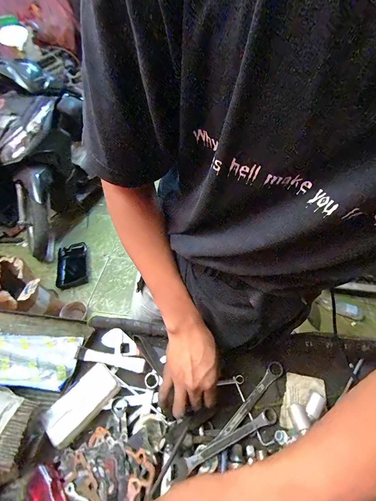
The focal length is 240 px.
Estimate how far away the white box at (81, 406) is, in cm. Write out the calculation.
Opposite edges: (111, 371), (48, 438)
Real size ≈ 16.2 cm
Apparent size = √((111 − 48)² + (438 − 371)²) = 92 px
Distance = focal length × real size ÷ apparent size = 240 × 16.2 ÷ 92 = 42.3 cm
